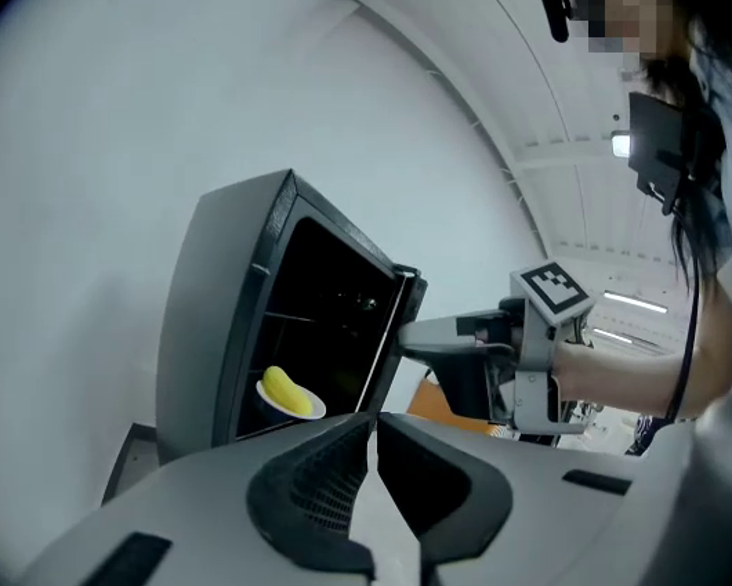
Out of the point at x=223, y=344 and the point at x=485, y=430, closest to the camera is the point at x=223, y=344.
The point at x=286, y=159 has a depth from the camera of 826 millimeters.
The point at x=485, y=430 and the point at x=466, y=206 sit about 1721 millimeters from each other.
